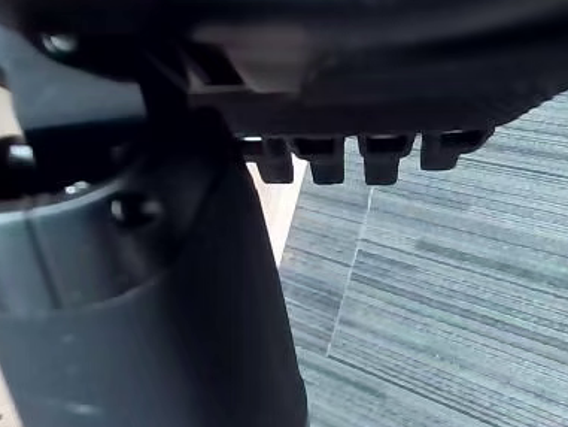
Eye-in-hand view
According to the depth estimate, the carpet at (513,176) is 541 mm from the camera.
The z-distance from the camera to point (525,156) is 538 mm.
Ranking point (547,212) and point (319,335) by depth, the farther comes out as point (319,335).
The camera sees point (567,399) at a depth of 485 mm.
